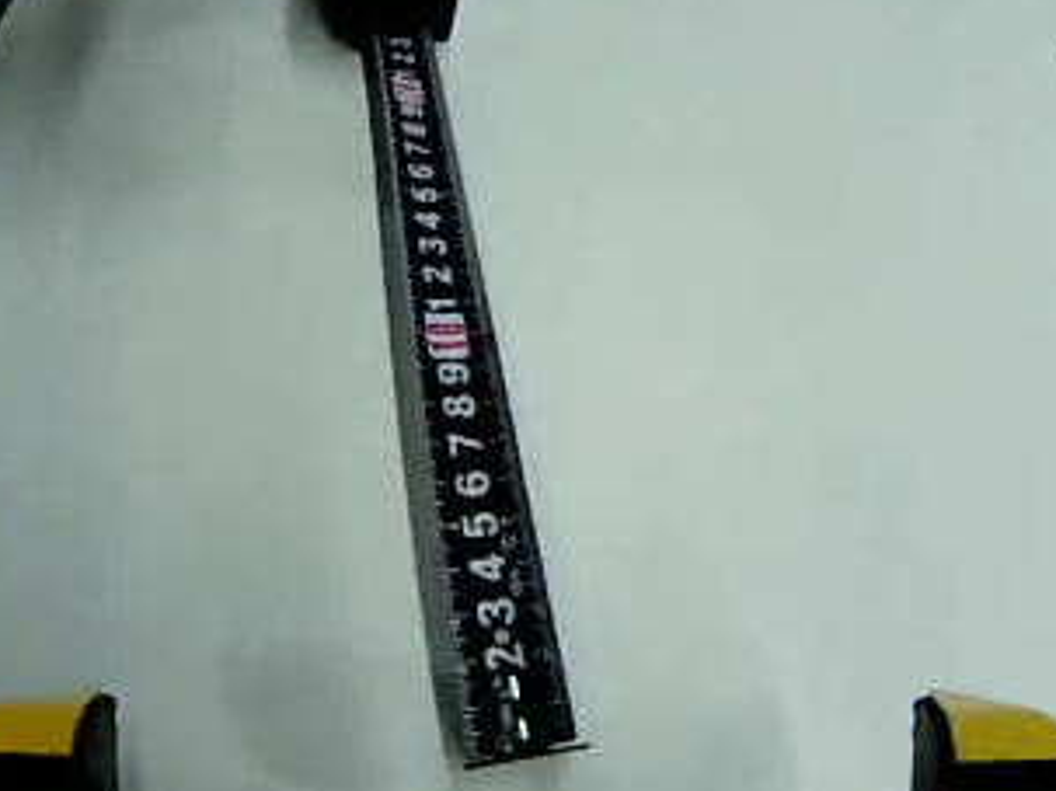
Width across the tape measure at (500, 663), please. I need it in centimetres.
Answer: 2.7 centimetres
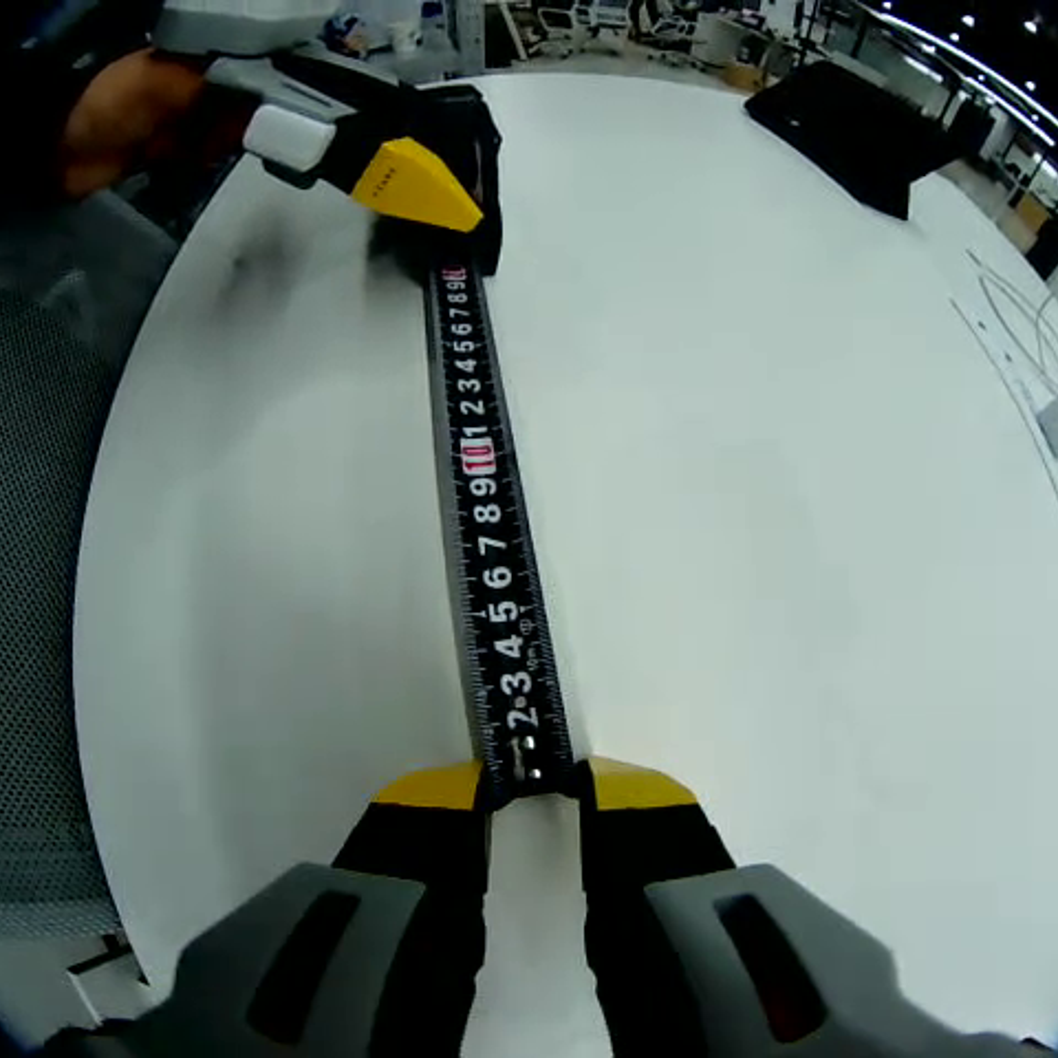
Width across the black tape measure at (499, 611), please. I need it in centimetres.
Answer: 2.4 centimetres
